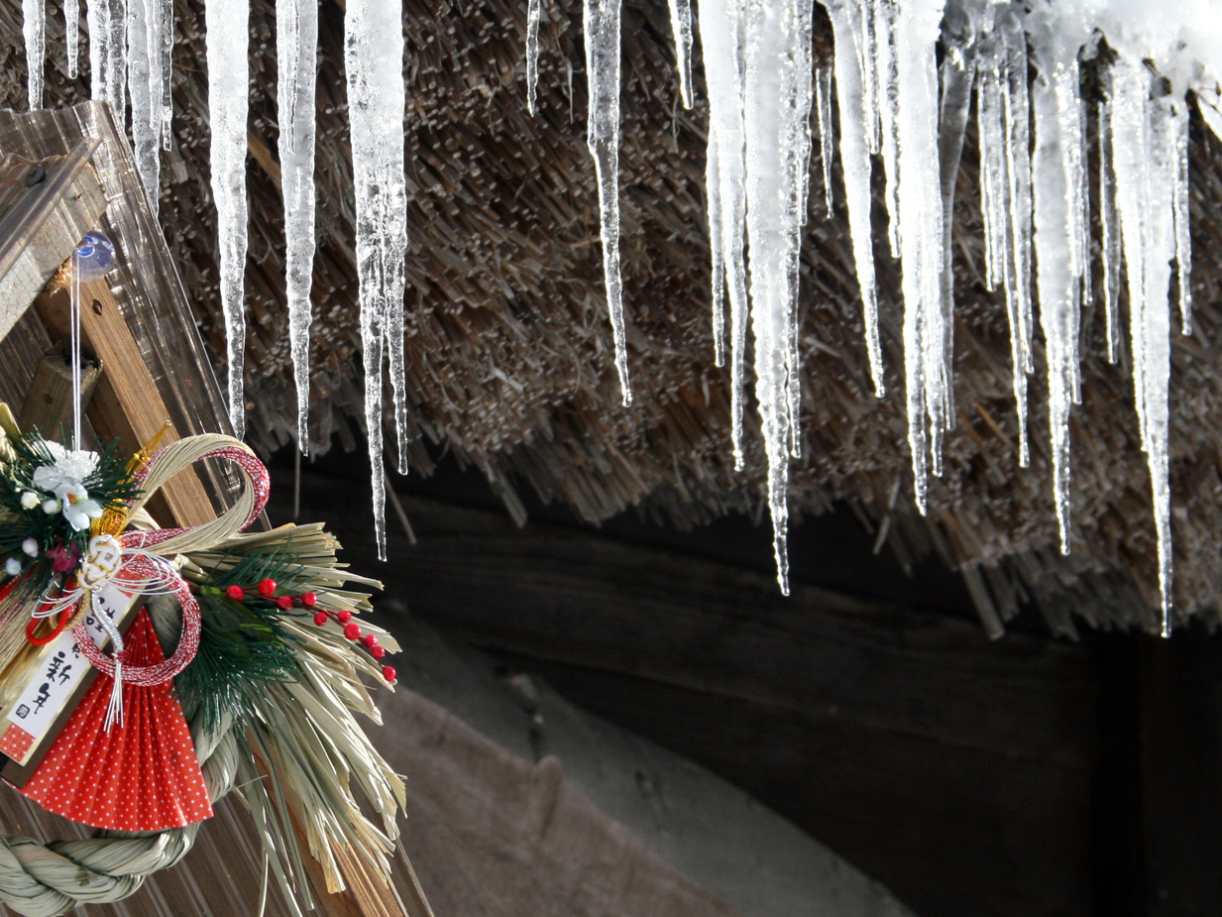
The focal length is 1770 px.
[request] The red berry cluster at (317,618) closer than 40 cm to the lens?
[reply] Nope
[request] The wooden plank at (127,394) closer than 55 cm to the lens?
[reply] Nope
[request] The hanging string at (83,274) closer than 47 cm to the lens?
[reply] Nope
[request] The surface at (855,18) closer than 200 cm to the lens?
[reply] Yep
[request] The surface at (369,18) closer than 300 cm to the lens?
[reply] Yep
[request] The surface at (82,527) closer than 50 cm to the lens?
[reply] Nope
